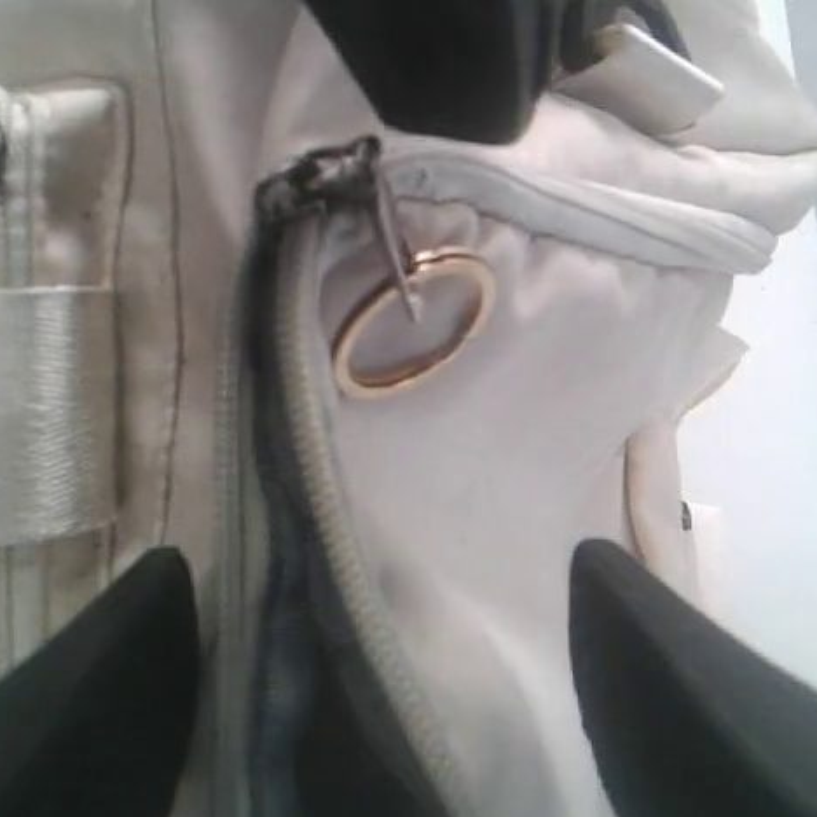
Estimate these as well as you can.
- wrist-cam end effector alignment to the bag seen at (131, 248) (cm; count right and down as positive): [-3.3, -5.0]
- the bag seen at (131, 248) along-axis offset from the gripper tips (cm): 1.4
